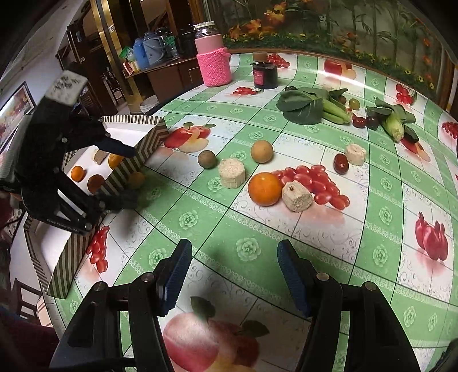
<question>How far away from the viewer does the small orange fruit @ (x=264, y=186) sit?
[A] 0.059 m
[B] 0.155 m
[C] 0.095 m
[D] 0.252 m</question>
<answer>B</answer>
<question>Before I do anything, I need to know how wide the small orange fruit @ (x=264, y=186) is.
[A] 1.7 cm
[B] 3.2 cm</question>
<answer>B</answer>
